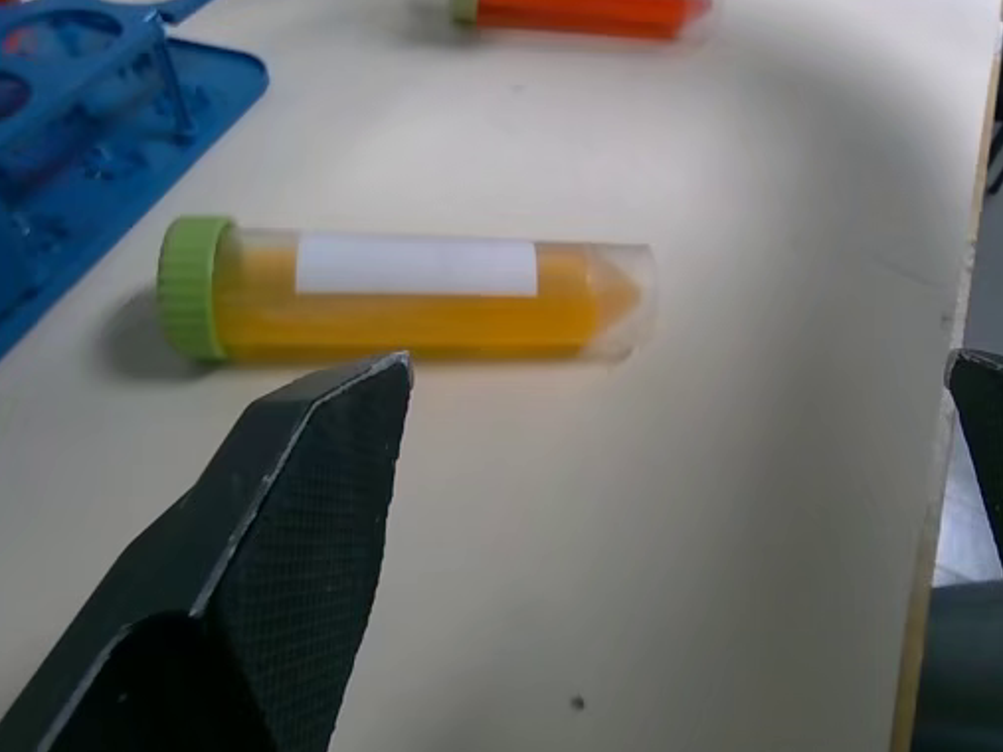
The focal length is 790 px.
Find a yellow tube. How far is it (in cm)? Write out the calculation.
Location: (275, 295)
Edges: (158, 285), (652, 317)
Apparent size = √((652 − 158)² + (317 − 285)²) = 495 px
Physical size ≈ 12.5 cm
Depth = focal length × physical size / apparent size = 790 × 12.5 / 495 = 19.9 cm
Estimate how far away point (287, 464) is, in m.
0.067
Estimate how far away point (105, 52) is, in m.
0.205
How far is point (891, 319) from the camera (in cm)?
24.1
